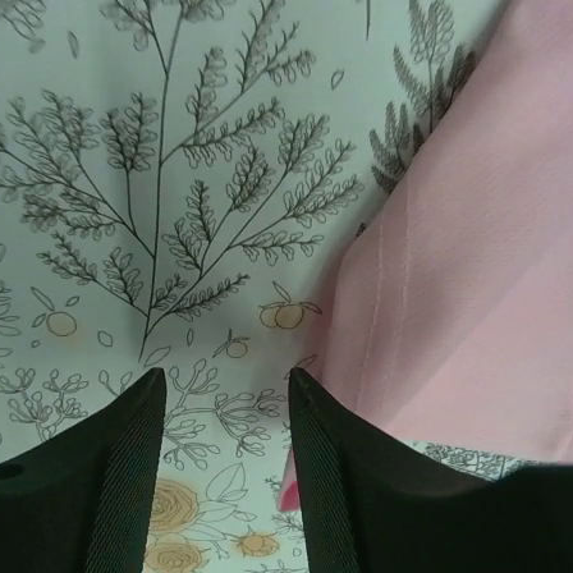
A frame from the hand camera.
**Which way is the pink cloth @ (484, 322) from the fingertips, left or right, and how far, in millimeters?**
84 mm right

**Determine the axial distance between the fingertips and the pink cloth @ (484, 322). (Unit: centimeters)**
approximately 2.1 cm

